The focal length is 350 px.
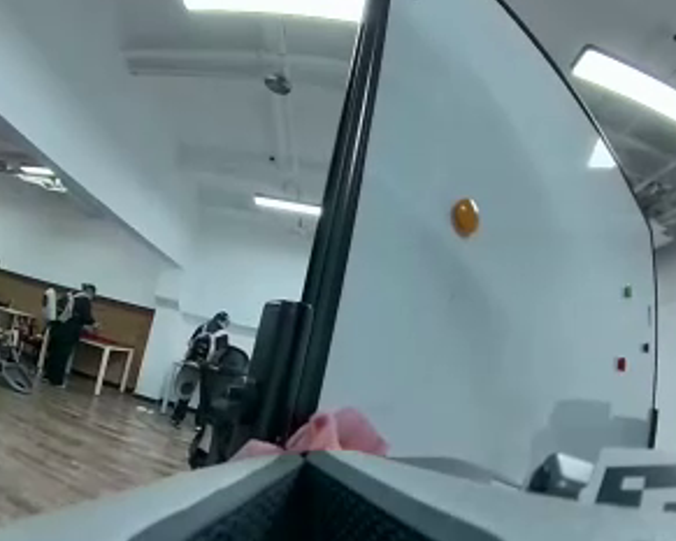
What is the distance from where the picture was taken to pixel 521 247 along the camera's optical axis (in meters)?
0.36

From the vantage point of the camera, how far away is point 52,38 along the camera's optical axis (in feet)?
5.75

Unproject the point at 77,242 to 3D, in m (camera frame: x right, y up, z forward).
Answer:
(-3.571, 0.393, 4.067)

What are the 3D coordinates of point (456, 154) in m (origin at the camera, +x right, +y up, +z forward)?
(0.109, 0.104, 0.308)

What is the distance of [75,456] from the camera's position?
6.427 ft

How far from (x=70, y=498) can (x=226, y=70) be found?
326.0cm

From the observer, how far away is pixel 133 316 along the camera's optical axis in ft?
13.54

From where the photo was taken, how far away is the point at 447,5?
1.174 ft

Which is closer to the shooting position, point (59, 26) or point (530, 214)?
point (530, 214)

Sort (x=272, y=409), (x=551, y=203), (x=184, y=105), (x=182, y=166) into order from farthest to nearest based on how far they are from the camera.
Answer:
(x=182, y=166), (x=184, y=105), (x=551, y=203), (x=272, y=409)

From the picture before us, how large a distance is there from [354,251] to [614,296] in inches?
24.54

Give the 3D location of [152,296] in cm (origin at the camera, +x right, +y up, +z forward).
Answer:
(-242.9, -34.3, 421.1)

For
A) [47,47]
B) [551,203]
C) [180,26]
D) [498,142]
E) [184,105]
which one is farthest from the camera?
[184,105]

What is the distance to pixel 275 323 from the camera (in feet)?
0.60

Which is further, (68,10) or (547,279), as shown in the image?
(68,10)

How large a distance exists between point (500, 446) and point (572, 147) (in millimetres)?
499

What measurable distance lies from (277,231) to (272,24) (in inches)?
104.48

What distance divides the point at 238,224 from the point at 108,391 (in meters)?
2.88

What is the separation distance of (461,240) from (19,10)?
2921 millimetres

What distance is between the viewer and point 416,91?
288 millimetres

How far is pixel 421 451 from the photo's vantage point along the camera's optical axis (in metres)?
0.24

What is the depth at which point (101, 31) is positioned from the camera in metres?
2.17

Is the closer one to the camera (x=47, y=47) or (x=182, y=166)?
(x=47, y=47)
